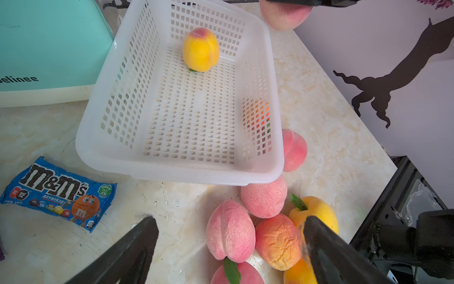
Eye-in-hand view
How far are you from the fuzzy pink round peach @ column 230, row 230? Measure from the fingertips.
Options: 534mm | 274mm | 1041mm | 140mm
140mm
Tell me the gap between the fingertips and the white basket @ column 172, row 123.
Options: 384mm | 250mm
250mm
How far are the pincers' tips from the green leaf @ column 230, row 269?
Options: 99mm | 157mm | 249mm
157mm
